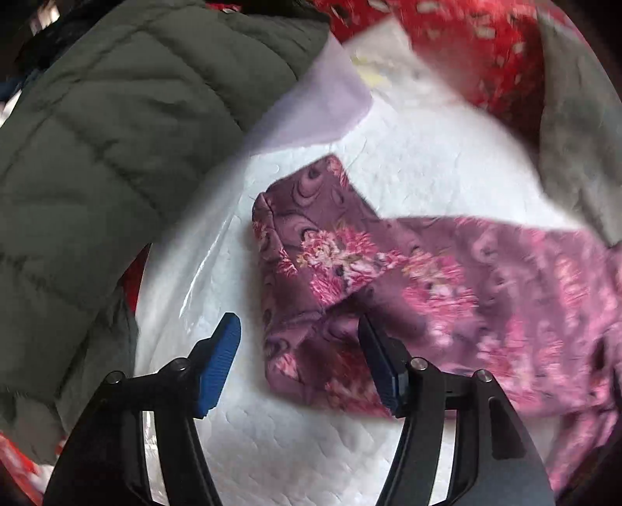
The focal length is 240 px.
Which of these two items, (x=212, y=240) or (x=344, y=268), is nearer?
(x=344, y=268)

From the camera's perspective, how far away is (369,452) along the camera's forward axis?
89 mm

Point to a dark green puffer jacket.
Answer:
(101, 156)

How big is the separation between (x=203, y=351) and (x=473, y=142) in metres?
0.285

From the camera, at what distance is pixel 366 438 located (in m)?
0.093

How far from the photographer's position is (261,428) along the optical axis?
0.330ft

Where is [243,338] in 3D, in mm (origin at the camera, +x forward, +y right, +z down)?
(125, -33, 44)

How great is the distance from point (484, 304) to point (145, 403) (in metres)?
0.167

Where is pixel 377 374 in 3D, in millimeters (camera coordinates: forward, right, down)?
(80, 28, 44)

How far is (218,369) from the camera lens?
3.18 inches

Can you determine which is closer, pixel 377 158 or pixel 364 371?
pixel 364 371

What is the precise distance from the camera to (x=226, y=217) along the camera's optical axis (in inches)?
6.54

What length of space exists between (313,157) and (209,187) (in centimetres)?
9.0

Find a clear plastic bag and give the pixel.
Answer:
(201, 281)

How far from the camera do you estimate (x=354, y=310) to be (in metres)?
0.110

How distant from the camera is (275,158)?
19.1cm

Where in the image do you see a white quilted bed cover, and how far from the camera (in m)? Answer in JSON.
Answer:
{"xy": [420, 162], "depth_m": 0.172}

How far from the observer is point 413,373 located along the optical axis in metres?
0.067

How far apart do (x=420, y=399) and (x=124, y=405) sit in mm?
92

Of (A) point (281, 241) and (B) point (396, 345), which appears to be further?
(A) point (281, 241)
